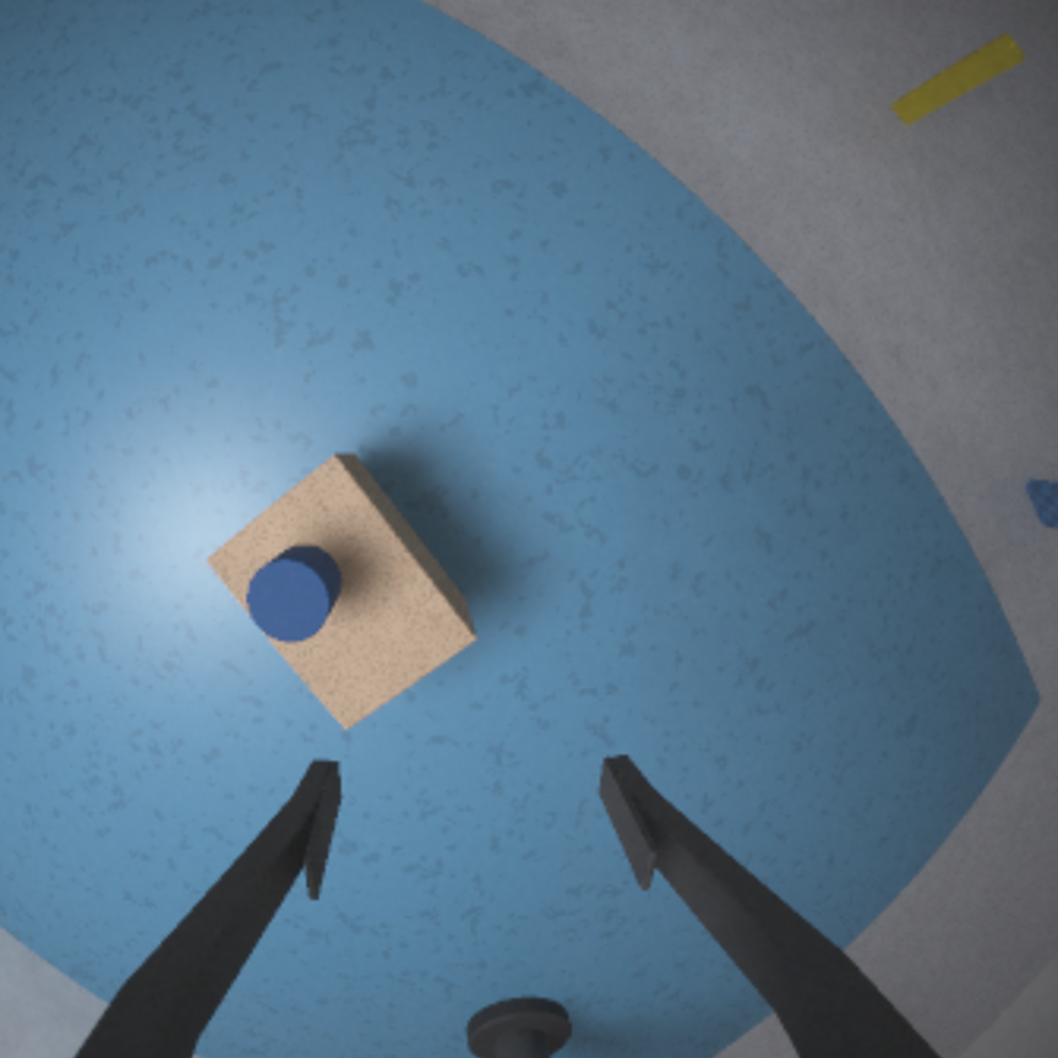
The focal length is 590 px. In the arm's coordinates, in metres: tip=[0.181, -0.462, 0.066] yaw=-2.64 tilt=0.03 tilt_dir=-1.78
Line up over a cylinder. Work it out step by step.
Cylinder: pixel (295, 592)
Going straight down, the gripper lands at: (449, 637)
Gap right in the picture ≈ -0.059 m
Gap up in the picture ≈ 0.029 m
Picture right, in the arm's axes = (cos(yaw), sin(yaw)) = (cos(-2.64), sin(-2.64)) = (-0.877, -0.481)
Picture up, in the arm's axes = (-sin(yaw), cos(yaw)) = (0.481, -0.877)
Move = gap right * picture right + gap up * picture up = -0.059 * (-0.877, -0.481) + 0.029 * (0.481, -0.877) = (0.066, 0.003) m
Goal = tip + move = (0.181, -0.462) + (0.066, 0.003) = (0.247, -0.459) m
Distance to move = sqrt(0.066^2 + 0.003^2) = 0.066 m
Lined up to begin with (within 0.02 m)? 0.066 >= 0.02, so no
